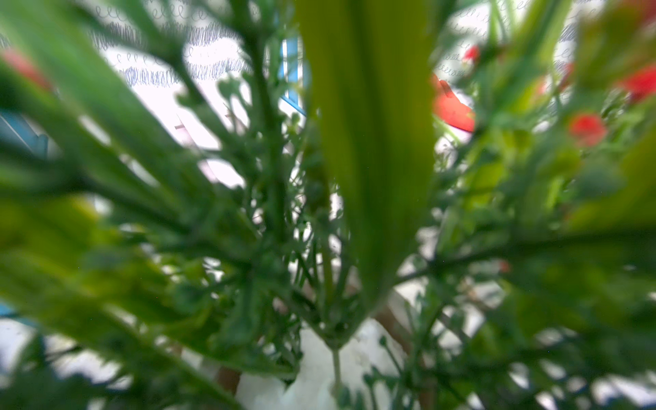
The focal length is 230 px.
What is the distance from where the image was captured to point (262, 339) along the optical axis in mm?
86

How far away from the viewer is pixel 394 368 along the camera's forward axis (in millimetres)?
84

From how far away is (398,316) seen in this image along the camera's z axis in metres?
0.114

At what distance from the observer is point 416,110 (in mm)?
49

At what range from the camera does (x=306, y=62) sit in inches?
1.64

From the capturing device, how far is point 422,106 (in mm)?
49

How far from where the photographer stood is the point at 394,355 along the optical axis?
7.8 cm
